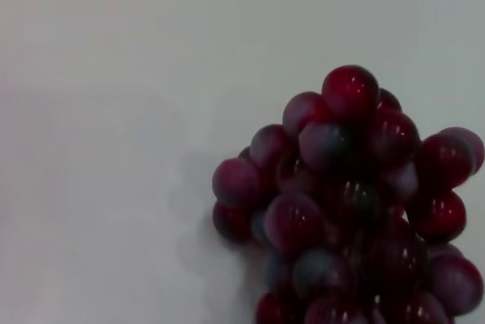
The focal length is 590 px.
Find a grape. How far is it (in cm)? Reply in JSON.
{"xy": [437, 215], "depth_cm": 20.4}
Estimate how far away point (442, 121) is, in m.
0.320
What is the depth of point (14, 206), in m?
0.221
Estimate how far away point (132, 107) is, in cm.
27.0
